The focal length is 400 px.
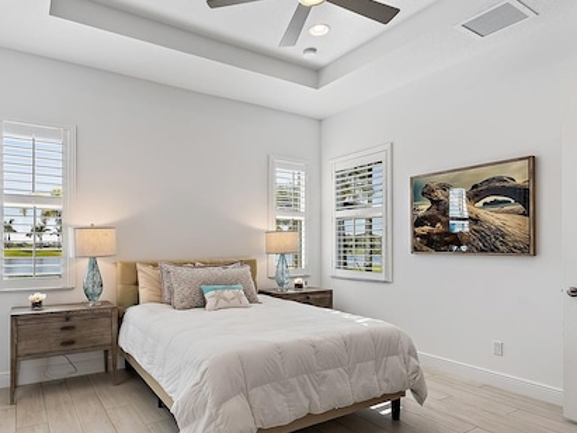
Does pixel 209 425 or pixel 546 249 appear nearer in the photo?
pixel 209 425

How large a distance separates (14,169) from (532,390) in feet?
15.4

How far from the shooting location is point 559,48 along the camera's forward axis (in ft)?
11.3

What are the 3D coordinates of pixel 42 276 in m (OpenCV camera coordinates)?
(-2.22, 0.53, 3.30)

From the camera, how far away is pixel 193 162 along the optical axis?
4335 mm

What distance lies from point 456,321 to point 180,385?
2839 mm

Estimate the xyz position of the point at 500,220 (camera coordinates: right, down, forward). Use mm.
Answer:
(1752, 46, 3662)

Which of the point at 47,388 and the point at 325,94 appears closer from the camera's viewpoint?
the point at 47,388

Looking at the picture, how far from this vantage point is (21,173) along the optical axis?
327 centimetres

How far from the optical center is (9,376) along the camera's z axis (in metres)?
3.04

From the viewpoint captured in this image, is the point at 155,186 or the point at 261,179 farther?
the point at 261,179

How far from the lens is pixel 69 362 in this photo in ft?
11.0

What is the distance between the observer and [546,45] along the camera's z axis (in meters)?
3.52

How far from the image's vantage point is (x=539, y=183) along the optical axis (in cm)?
348

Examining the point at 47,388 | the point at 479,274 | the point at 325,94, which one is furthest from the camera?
the point at 325,94

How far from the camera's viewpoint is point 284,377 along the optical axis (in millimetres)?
2215

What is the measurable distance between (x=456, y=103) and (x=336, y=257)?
86.1 inches

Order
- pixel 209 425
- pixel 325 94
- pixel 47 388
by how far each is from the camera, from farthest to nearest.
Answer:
pixel 325 94, pixel 47 388, pixel 209 425

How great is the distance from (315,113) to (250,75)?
1461 mm

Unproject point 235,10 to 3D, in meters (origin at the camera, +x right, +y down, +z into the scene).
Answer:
(-0.45, -1.65, 3.32)

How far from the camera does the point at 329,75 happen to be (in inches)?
173

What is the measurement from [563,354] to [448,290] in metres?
1.07

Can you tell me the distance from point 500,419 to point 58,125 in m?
4.28
